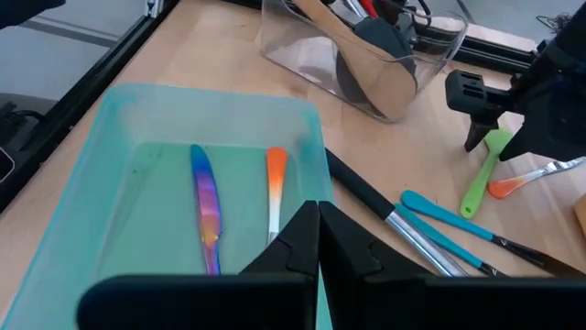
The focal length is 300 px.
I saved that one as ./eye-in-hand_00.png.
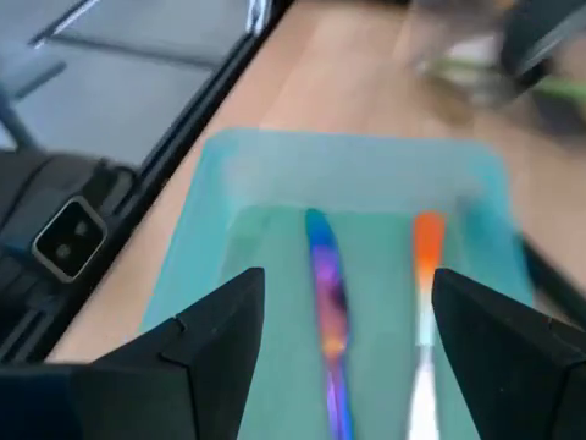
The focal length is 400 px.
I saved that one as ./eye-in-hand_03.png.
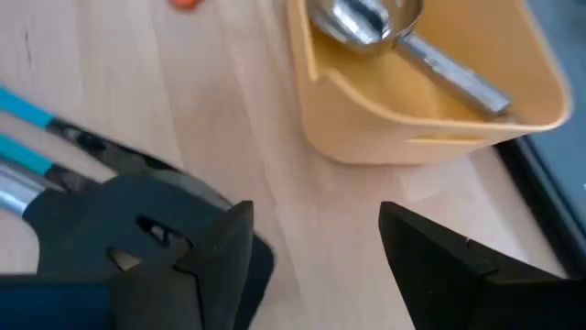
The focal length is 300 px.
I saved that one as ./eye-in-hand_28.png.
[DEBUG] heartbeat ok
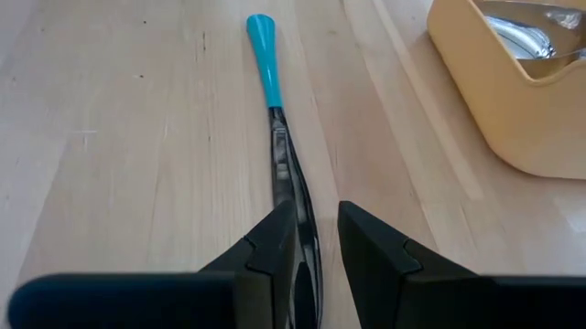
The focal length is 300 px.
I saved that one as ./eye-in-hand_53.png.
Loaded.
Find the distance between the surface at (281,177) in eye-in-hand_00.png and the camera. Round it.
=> Close to 30 cm.
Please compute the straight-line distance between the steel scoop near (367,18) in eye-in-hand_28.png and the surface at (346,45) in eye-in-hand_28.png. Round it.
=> Somewhere around 2 cm.
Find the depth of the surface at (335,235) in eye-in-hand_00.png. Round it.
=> 8 cm from the camera.
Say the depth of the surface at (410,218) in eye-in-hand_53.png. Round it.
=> Maybe 16 cm.
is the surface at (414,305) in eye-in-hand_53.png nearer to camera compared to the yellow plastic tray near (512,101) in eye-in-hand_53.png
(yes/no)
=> Yes.
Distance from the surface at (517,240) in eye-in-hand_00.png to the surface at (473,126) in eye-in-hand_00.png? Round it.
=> Close to 14 cm.
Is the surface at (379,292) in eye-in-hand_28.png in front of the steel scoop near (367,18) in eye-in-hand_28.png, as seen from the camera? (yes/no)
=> Yes.
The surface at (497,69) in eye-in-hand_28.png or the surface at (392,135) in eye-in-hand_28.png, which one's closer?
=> The surface at (392,135) in eye-in-hand_28.png is the nearer one.
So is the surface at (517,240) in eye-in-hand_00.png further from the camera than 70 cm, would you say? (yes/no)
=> No.
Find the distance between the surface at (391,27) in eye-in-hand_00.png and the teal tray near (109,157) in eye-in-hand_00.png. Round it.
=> 36 cm or so.
